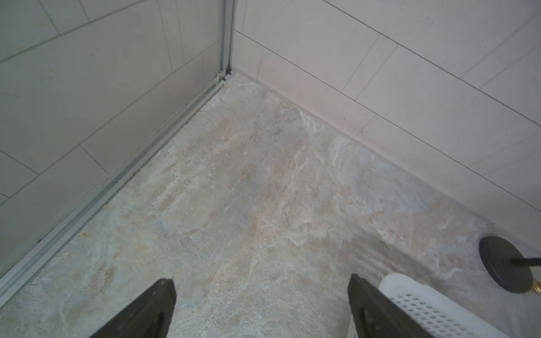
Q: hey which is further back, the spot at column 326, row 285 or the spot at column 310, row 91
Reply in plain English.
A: The spot at column 310, row 91 is the more distant one.
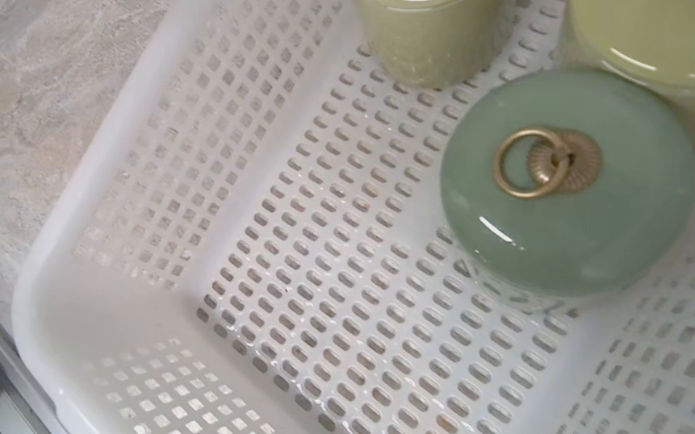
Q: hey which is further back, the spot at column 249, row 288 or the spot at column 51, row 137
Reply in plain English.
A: The spot at column 51, row 137 is the more distant one.
